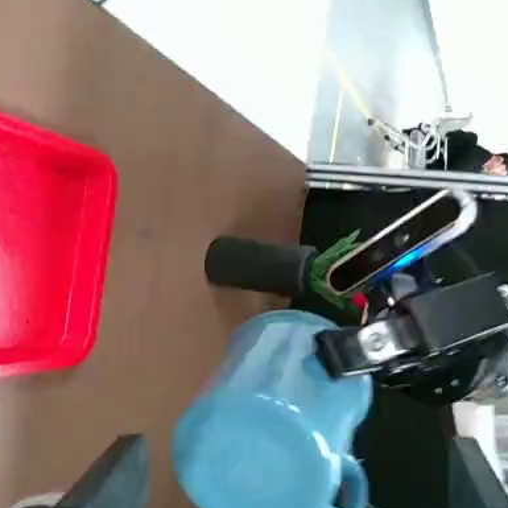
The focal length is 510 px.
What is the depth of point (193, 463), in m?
0.28
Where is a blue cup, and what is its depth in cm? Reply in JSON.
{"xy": [265, 465], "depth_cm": 27.6}
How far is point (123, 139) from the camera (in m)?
0.71
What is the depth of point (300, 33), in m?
1.35
